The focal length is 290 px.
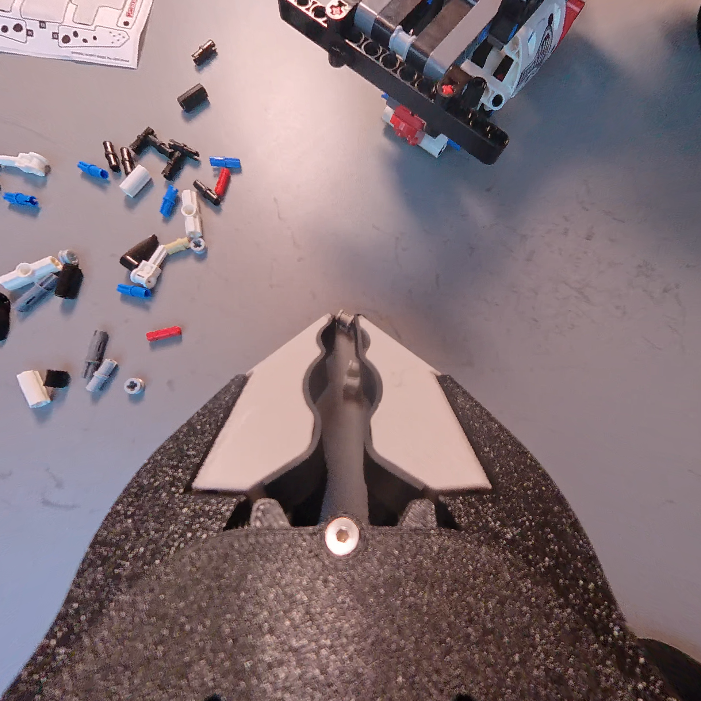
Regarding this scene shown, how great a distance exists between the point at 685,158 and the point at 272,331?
0.277m

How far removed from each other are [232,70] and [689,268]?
0.969ft

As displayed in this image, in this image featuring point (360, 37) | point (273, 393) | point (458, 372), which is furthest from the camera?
point (458, 372)

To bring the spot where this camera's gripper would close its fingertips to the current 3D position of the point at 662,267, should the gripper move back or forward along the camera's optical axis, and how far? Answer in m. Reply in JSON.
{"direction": "forward", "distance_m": 0.019}

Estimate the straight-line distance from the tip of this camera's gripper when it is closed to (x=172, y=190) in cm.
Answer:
11.8

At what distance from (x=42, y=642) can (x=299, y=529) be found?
0.164 m

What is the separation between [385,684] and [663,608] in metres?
0.193

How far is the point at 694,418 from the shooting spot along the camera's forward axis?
0.514 ft

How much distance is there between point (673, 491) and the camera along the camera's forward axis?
149 millimetres

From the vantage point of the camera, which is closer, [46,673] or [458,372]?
[46,673]

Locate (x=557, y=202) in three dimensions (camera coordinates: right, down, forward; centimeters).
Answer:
(12.3, -8.8, 17.5)

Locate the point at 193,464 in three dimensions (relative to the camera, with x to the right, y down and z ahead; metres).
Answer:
(-0.037, 0.026, 0.068)

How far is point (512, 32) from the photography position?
0.109 metres

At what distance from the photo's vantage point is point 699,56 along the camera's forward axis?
0.200 meters

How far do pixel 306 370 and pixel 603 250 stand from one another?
0.190m

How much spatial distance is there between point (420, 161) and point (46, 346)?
8.75 inches

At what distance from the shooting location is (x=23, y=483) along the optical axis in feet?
0.437

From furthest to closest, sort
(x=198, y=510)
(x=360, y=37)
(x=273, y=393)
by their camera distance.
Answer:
(x=360, y=37), (x=273, y=393), (x=198, y=510)

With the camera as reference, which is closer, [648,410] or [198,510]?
[198,510]

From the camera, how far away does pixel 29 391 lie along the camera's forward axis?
0.134m

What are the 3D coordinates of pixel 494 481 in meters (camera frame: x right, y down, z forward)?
(0.032, 0.029, 0.066)

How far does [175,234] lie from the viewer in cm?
15.8

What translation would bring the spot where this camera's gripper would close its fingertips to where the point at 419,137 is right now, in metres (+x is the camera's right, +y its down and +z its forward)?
(0.038, -0.103, 0.009)

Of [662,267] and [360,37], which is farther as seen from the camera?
[662,267]

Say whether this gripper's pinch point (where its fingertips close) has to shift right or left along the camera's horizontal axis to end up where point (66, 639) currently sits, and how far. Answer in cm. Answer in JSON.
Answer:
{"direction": "left", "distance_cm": 4.2}

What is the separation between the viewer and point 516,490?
6.4cm

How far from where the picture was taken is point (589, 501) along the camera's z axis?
14.7 centimetres
